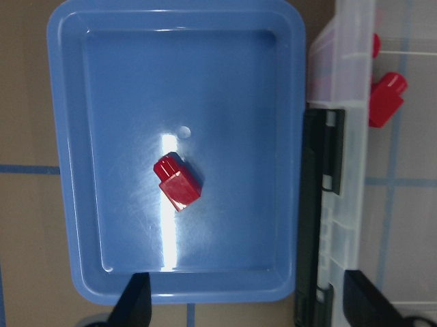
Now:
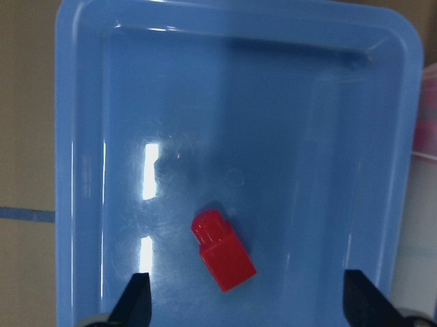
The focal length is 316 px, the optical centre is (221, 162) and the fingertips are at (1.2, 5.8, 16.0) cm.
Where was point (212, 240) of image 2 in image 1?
[168, 175]
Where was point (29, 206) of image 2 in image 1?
[44, 164]
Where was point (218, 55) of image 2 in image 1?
[163, 44]
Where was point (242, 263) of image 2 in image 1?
[190, 190]
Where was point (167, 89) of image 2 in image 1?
[129, 73]
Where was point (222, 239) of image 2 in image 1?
[174, 174]
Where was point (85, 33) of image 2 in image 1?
[66, 40]
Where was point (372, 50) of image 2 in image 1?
[272, 28]
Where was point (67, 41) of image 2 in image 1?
[56, 46]
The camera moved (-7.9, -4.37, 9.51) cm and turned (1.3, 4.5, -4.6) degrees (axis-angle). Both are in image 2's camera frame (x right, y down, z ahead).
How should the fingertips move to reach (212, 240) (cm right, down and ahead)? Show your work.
In image 1: (168, 175)
Lens distortion: small
With the camera's turn undone = (168, 175) rotated by (-1.3, -4.5, 4.6) degrees = (141, 177)
Parallax in x = 141 - 212 = -71 px
Pixels from centre = 141 - 221 = -80 px
Depth = (focal length * move right - pixels from centre * move ahead) / parallax = (316 * (-7.9) - (-80) * 9.51) / (-71) = (-2496.4 - (-760.8)) / (-71) = -1735.6 / (-71) = 24.4 cm
Right of the camera = (x - centre x) * depth / focal length = (212 - 221) * 24.4 / 316 = -0.7 cm
Down from the camera = (y - centre y) * depth / focal length = (240 - 162) * 24.4 / 316 = 6.0 cm
Offset = (right, down, depth) - fingertips = (-0.7, 6.0, 24.4) - (1.2, 5.8, 16.0) = (-1.9, 0.2, 8.4) cm
Is that point where the fingertips would close? no
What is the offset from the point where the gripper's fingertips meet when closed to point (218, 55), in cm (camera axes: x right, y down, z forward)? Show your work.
In image 1: (163, 44)
Lens distortion: small
With the camera's turn undone = (163, 44) rotated by (-1.3, -4.5, 4.6) degrees = (147, 45)
Parallax in x = 147 - 218 = -71 px
Pixels from centre = 147 - 221 = -74 px
Depth = (focal length * move right - pixels from centre * move ahead) / parallax = (316 * (-7.9) - (-74) * 9.51) / (-71) = (-2496.4 - (-703.74)) / (-71) = -1792.66 / (-71) = 25.2 cm
Right of the camera = (x - centre x) * depth / focal length = (218 - 221) * 25.2 / 316 = -0.2 cm
Down from the camera = (y - centre y) * depth / focal length = (55 - 162) * 25.2 / 316 = -8.5 cm
Offset = (right, down, depth) - fingertips = (-0.2, -8.5, 25.2) - (1.2, 5.8, 16.0) = (-1.4, -14.3, 9.2) cm
Is that point where the fingertips would close? no
